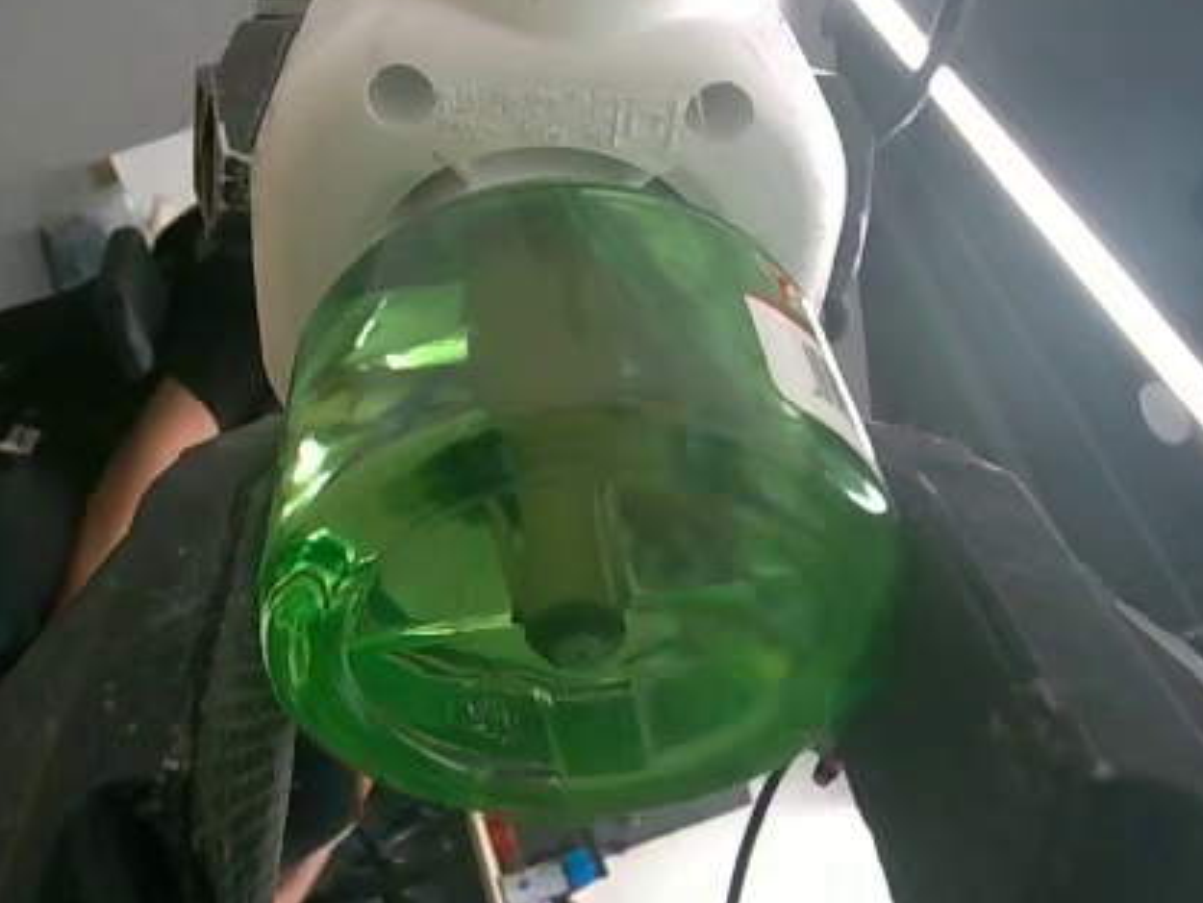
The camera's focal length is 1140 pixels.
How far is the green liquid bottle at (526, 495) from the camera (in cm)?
7.2
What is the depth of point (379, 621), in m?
0.072
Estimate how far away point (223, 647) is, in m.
0.066
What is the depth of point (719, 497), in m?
0.066
